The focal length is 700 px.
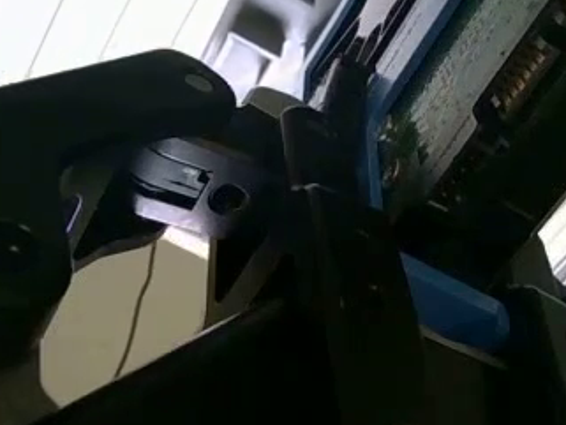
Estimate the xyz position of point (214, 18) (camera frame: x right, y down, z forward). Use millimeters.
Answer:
(-49, -139, 500)

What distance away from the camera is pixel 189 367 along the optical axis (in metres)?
0.077

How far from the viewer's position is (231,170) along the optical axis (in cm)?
11.0

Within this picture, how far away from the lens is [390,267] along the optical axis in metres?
0.091

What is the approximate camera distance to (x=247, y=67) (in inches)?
20.07

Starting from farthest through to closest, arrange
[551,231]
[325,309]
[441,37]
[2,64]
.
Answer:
[551,231] → [2,64] → [441,37] → [325,309]

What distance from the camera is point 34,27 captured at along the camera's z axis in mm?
518

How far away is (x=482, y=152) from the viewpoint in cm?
10.6

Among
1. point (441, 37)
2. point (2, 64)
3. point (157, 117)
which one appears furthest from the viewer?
point (2, 64)

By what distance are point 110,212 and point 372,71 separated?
6.8cm

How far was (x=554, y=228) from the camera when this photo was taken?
1.895 ft

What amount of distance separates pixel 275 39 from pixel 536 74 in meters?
0.403

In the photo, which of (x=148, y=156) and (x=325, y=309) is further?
(x=148, y=156)

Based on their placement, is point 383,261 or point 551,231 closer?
point 383,261

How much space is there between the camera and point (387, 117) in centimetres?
13.4

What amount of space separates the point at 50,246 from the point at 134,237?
0.033 m

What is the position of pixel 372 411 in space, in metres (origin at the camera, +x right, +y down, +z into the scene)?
(0.009, 0.020, 0.070)

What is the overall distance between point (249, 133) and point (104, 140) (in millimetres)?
30

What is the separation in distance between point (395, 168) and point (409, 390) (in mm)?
55

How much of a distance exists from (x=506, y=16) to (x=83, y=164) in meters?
0.067

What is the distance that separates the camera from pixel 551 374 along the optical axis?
0.089 meters

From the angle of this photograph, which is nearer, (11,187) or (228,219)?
(11,187)

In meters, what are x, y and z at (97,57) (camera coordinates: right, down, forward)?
(-0.136, -0.115, 0.527)
